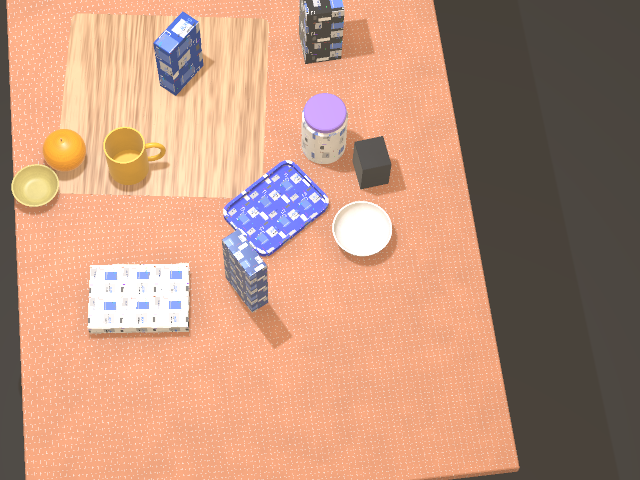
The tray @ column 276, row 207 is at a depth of 2.69 m.
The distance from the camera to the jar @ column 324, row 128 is 2.60 m.
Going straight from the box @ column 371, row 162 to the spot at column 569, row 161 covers 1.15 m.
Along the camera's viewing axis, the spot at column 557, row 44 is 3.78 m out.
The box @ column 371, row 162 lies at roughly 2.64 m from the camera.
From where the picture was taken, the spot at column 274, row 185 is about 2.71 m away.
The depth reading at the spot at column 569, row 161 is 3.64 m.
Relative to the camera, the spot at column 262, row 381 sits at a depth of 2.55 m.
